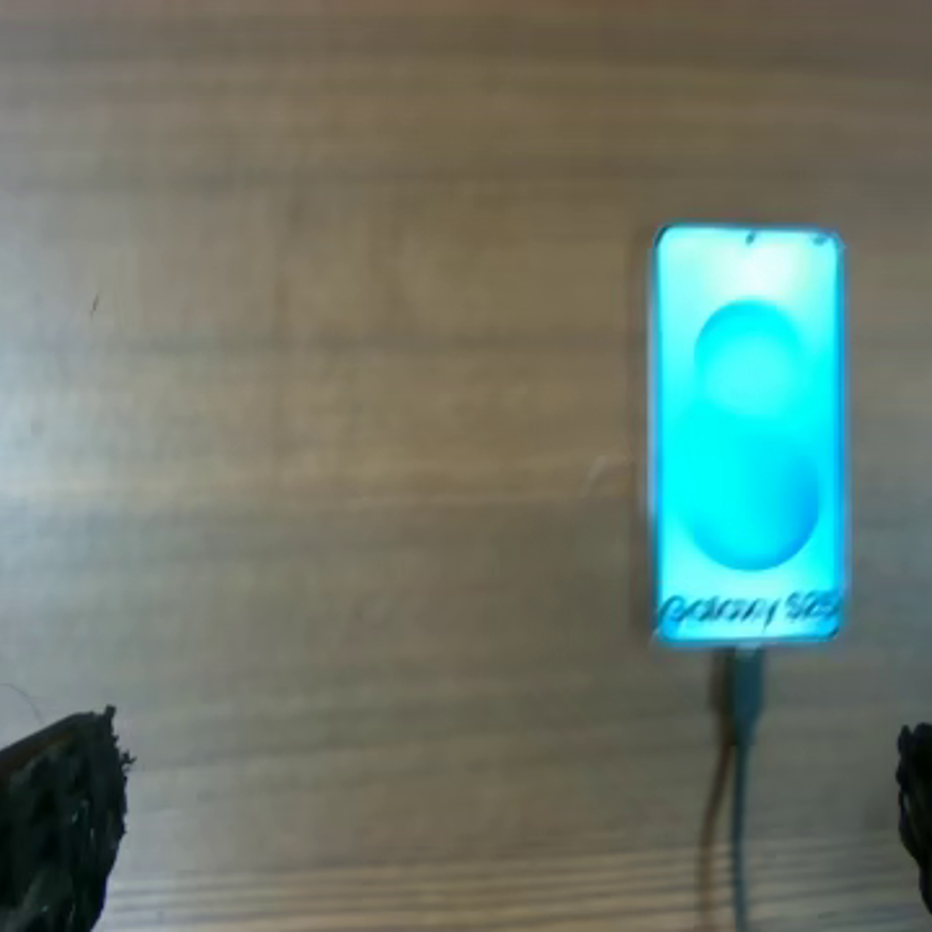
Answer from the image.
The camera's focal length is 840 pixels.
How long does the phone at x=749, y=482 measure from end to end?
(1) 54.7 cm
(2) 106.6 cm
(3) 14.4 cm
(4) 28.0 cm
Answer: 3
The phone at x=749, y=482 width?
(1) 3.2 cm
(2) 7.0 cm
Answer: 2
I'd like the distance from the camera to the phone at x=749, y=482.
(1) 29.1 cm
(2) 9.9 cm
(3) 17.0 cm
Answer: 1
